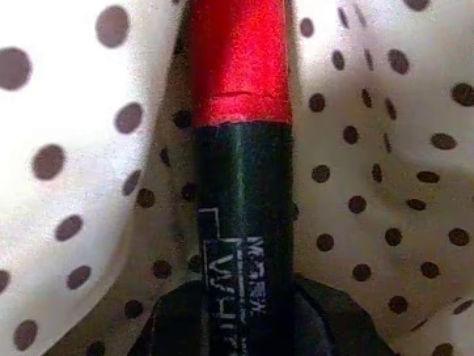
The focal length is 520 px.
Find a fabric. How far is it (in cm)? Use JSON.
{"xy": [4, 189], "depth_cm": 6.2}
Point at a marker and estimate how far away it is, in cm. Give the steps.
Location: (237, 18)
Opposite edges: (201, 242), (292, 238)
Size in pixels = √((292 − 201)² + (242 − 238)²) = 91 px
Physical size ≈ 1.6 cm
Distance = focal length × physical size / size in pixels = 520 × 1.6 / 91 = 9.1 cm
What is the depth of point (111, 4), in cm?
6.0
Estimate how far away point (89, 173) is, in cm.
6.9
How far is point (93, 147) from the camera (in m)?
0.07
